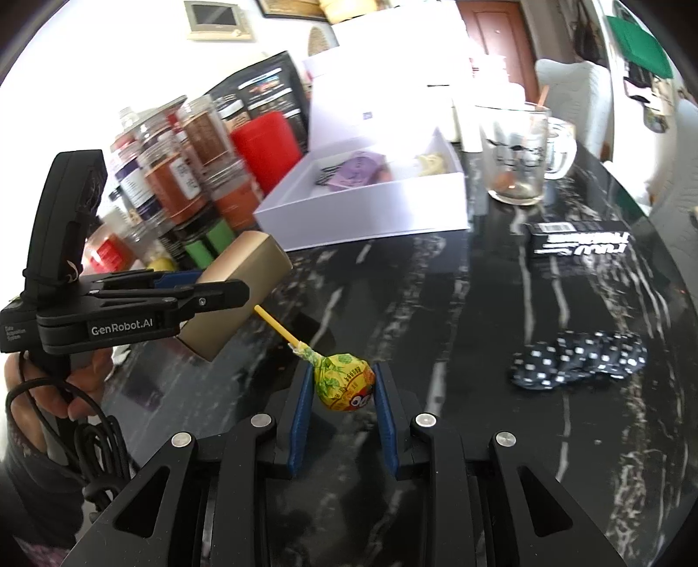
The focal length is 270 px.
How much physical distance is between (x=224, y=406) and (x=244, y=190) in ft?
0.962

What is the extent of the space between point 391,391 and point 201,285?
126 mm

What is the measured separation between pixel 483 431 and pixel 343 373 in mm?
87

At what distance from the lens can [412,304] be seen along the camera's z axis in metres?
0.197

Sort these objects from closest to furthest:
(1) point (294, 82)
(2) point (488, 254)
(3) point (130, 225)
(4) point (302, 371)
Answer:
(4) point (302, 371), (2) point (488, 254), (3) point (130, 225), (1) point (294, 82)

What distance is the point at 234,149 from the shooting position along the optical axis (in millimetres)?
331

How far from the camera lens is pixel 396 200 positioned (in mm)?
233

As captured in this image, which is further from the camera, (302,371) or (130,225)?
(130,225)

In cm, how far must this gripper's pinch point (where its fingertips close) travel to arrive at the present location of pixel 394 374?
4.8

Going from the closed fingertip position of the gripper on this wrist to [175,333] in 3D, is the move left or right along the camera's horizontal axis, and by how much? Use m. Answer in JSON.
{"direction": "left", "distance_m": 0.086}

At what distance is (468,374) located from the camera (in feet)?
0.475

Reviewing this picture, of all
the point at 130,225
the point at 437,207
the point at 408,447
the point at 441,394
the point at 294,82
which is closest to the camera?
the point at 408,447

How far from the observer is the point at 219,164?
321 millimetres

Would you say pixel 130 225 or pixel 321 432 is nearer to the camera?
pixel 321 432

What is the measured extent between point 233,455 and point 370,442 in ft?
0.318

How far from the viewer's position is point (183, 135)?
0.312 metres

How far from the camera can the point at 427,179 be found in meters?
0.210

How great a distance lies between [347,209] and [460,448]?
0.231 meters

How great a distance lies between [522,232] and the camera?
208mm

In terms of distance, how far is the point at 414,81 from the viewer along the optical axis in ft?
1.144

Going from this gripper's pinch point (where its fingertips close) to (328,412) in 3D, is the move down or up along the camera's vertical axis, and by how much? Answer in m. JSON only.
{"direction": "down", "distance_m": 0.035}

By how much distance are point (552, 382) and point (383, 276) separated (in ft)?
0.516

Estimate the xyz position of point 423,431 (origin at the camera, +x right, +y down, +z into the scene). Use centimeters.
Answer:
(2.4, 4.0, 7.1)

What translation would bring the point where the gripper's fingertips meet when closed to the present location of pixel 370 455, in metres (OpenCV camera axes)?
(0.014, 0.051, 0.002)

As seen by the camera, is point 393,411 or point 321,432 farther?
point 321,432

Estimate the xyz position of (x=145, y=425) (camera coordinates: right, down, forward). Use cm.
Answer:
(-19.5, 12.6, 19.0)

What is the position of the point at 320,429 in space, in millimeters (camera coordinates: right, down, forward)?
(-14, 81, 151)
